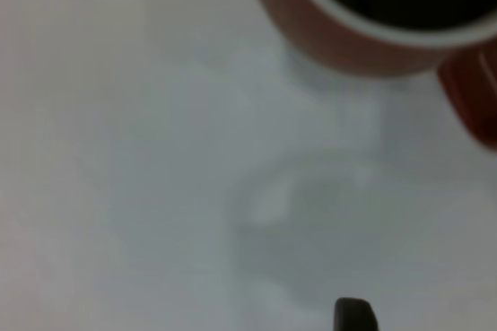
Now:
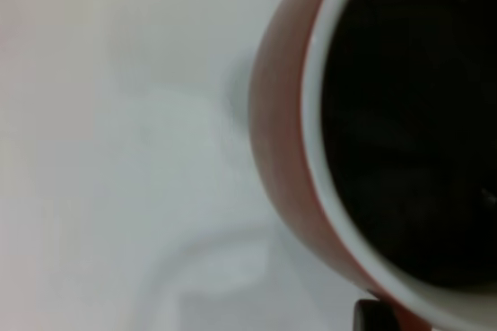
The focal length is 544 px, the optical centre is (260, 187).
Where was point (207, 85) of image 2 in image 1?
out of view
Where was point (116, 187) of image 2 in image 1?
out of view
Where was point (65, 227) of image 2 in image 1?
out of view
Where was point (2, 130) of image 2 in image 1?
out of view
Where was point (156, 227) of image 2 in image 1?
out of view
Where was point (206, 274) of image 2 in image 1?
out of view
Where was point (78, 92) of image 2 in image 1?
out of view
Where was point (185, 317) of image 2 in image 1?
out of view
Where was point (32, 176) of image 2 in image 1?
out of view
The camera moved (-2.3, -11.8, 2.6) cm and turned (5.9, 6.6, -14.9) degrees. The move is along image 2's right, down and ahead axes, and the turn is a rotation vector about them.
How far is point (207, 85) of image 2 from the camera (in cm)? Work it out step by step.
Match in image 1: out of view, so can't triangulate
Depth by eye ≈ 18.6 cm
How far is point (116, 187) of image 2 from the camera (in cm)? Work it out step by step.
Match in image 1: out of view, so can't triangulate
Depth by eye ≈ 18.8 cm
